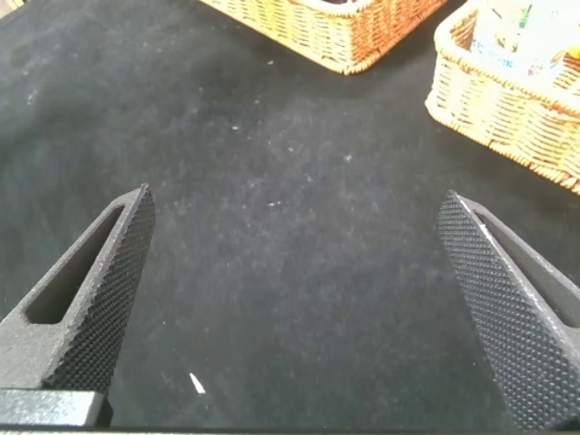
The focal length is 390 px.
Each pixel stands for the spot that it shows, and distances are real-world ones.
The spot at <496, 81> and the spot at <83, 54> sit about 48 cm from each other.
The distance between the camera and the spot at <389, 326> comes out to 26 cm.
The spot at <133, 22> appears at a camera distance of 52 cm.
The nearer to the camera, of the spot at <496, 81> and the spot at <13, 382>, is the spot at <13, 382>.
